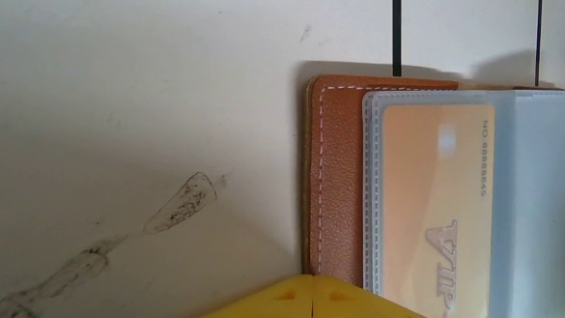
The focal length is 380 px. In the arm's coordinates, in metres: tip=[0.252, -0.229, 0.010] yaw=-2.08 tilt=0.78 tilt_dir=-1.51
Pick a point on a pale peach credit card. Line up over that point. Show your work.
Pale peach credit card: pixel (437, 147)
Spot straight below the gripper: (305, 290)
Offset right in the image ≈ 0.035 m
Offset up in the image ≈ 0.036 m
Image right, in the arm's axes = (cos(yaw), sin(yaw)) = (cos(-2.08), sin(-2.08)) = (-0.487, -0.873)
Image up, in the arm's axes = (-sin(yaw), cos(yaw)) = (0.873, -0.487)
Move = offset right · image right + offset up · image up = 0.035 · (-0.487, -0.873) + 0.036 · (0.873, -0.487) = (0.014, -0.048) m
Target = tip + move = (0.252, -0.229) + (0.014, -0.048) = (0.266, -0.277) m
Distance to move = √(0.014² + (-0.048)²) = 0.050 m
Lined up already (within 0.02 m)? 0.050 ≥ 0.02, so no
